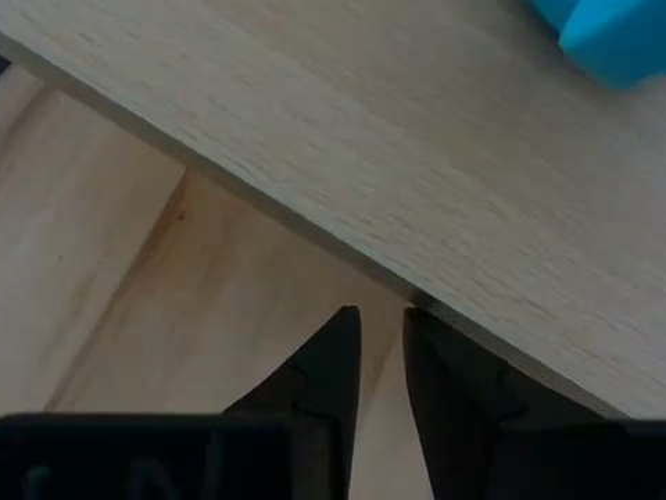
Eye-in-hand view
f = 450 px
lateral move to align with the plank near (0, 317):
left: 0.17 metres
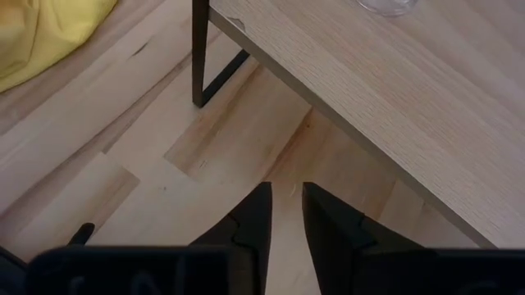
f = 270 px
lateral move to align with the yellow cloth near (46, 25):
left: 0.22 metres
